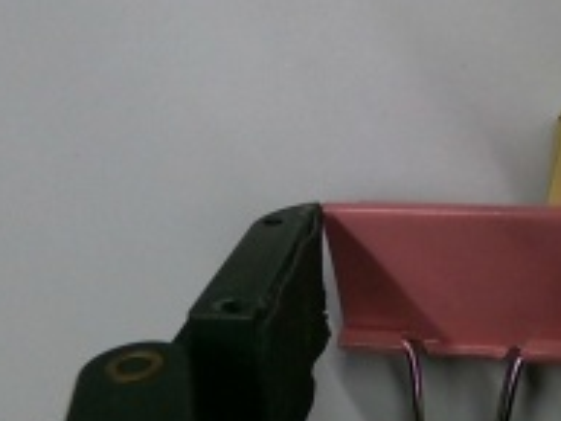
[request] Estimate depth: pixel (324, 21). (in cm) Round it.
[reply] 14 cm
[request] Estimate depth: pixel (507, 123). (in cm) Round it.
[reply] 12 cm
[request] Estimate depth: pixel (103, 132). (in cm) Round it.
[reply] 14 cm
